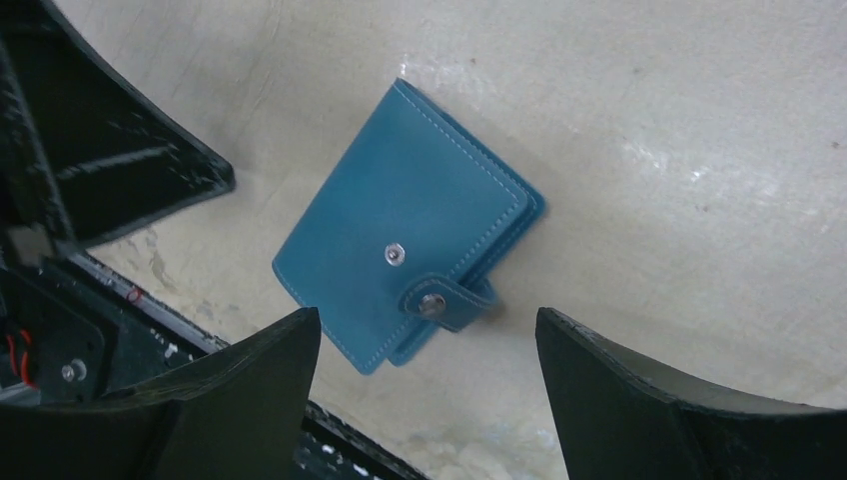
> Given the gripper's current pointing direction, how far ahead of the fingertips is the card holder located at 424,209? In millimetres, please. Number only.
43
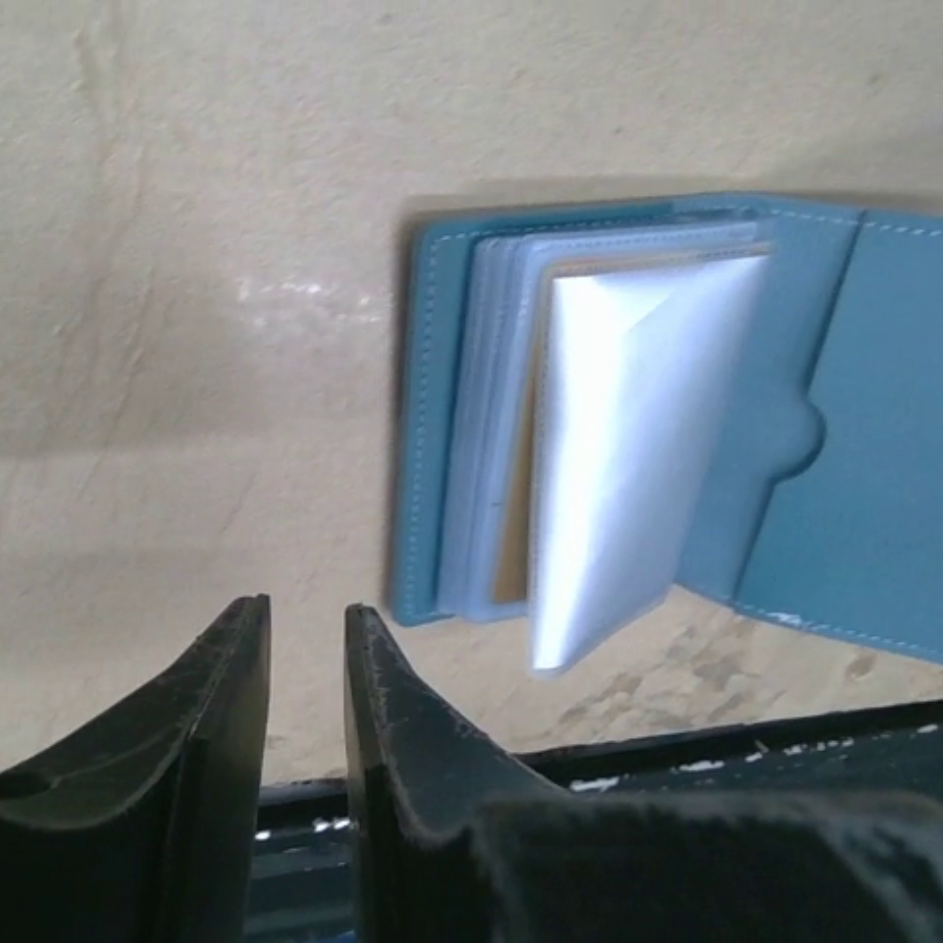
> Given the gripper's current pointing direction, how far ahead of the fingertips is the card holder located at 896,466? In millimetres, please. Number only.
46
